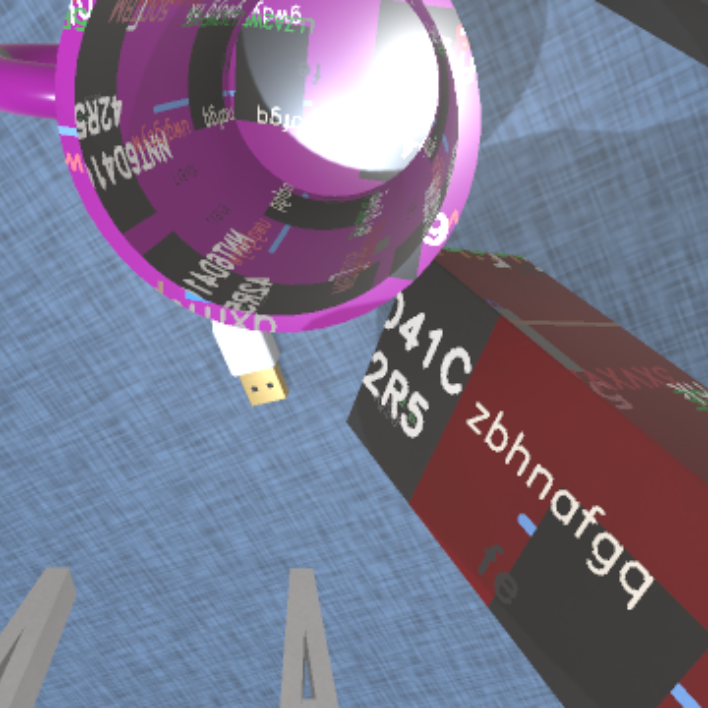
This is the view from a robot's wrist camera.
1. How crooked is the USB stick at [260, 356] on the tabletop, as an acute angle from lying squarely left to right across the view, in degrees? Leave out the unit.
71
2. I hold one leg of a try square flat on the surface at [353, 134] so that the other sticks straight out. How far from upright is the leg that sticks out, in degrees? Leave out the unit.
0
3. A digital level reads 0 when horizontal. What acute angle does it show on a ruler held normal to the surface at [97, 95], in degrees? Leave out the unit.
1
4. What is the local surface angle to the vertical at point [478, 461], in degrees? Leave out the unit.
39
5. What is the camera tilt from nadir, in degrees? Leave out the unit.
27
